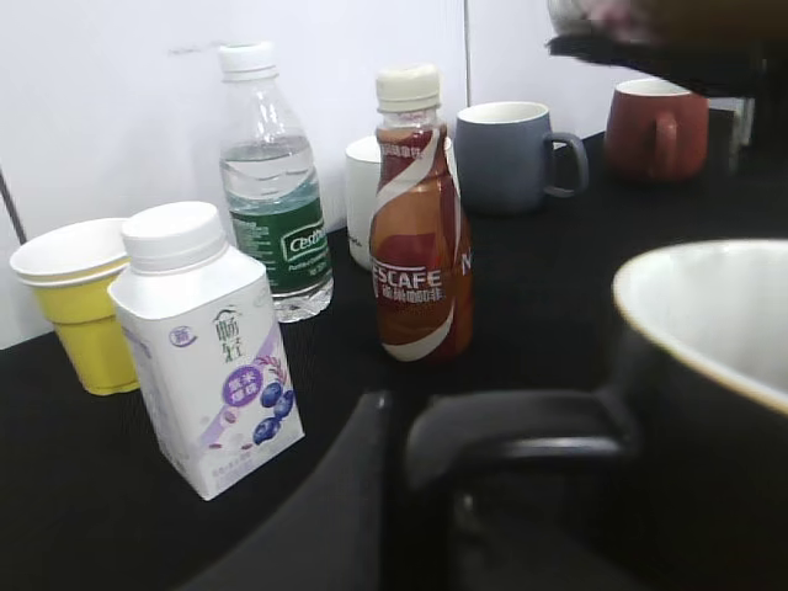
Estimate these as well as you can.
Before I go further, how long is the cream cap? 3.1 cm
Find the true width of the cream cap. 2.0 cm
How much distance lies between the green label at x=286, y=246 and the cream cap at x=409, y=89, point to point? 13.4 cm
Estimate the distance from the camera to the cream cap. 28.8 cm
